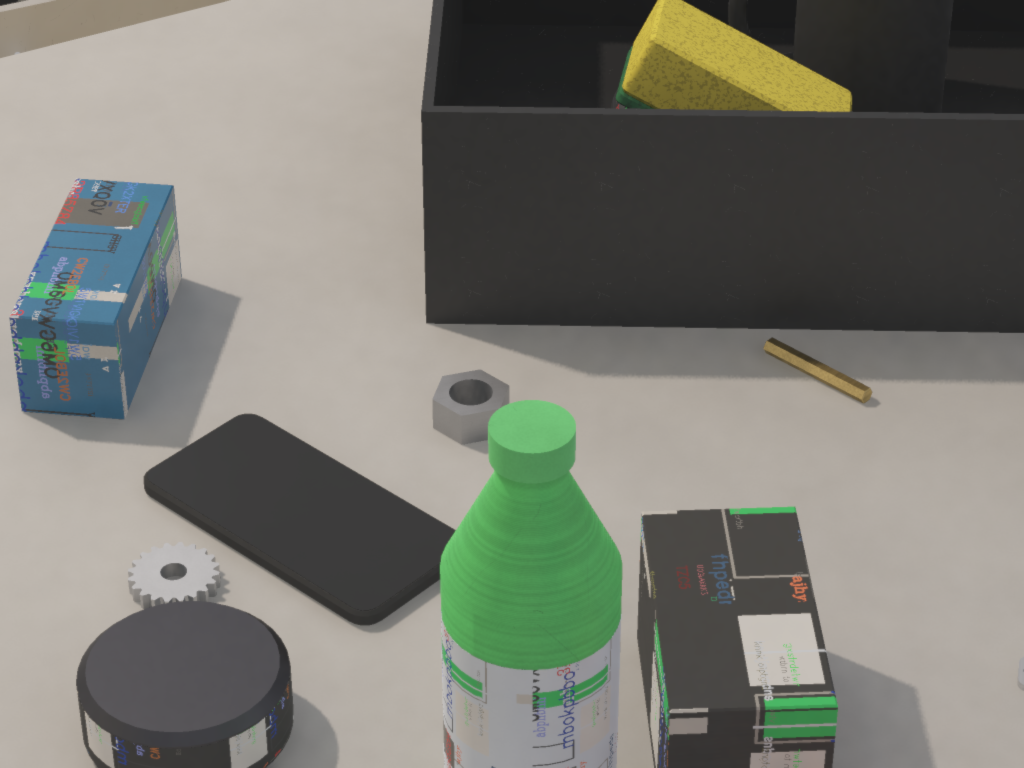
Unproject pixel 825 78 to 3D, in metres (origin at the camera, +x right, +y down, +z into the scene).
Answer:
(0.160, -0.156, 1.393)

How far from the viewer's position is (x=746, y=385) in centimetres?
129.1

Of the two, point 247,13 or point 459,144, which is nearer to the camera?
point 459,144

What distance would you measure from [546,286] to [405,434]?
0.112 metres

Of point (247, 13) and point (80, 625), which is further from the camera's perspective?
point (247, 13)

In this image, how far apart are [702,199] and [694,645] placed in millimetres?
309

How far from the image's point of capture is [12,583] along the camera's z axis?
3.856 feet

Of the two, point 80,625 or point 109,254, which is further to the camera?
point 109,254

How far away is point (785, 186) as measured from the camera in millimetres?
1279

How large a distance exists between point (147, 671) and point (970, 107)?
630 mm

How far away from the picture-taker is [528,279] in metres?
1.314

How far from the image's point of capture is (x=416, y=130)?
4.847ft

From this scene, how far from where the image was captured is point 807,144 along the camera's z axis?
1265 mm

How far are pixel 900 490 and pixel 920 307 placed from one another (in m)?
0.127

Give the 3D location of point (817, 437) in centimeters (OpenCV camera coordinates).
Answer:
(14.1, 2.5, 125.8)

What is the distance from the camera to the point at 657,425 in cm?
126.6

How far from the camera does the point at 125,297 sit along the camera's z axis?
125.3 cm

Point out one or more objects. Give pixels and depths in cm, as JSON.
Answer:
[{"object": "box", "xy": [732, 642], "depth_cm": 104.1}, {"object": "gear", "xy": [170, 564], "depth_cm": 117.5}]
